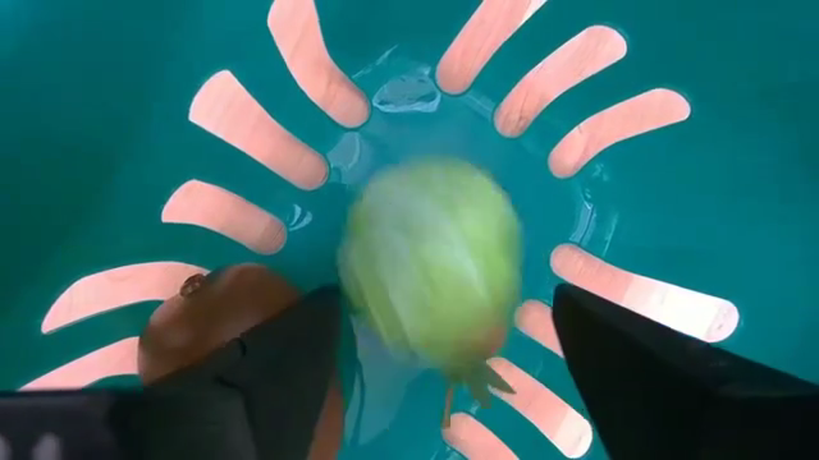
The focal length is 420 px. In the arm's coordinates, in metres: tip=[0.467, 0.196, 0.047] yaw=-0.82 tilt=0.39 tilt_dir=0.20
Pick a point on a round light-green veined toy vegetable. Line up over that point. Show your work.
Round light-green veined toy vegetable: pixel (430, 247)
Where the gripper would land: (450, 305)
Offset right in the picture: about -0.008 m
Offset up in the picture: about 0.015 m
Picture right, in the arm's axes = (cos(yaw), sin(yaw)) = (cos(-0.82), sin(-0.82)) = (0.682, -0.731)
Picture up, in the arm's axes = (-sin(yaw), cos(yaw)) = (0.731, 0.682)
Move = offset right * picture right + offset up * picture up = -0.008 * (0.682, -0.731) + 0.015 * (0.731, 0.682) = (0.006, 0.016) m
Target = tip + move = (0.467, 0.196) + (0.006, 0.016) = (0.473, 0.212) m
Length of the move = sqrt(0.006^2 + 0.016^2) = 0.017 m
Lined up before the move (within 0.02 m)? 0.017 < 0.02, so yes
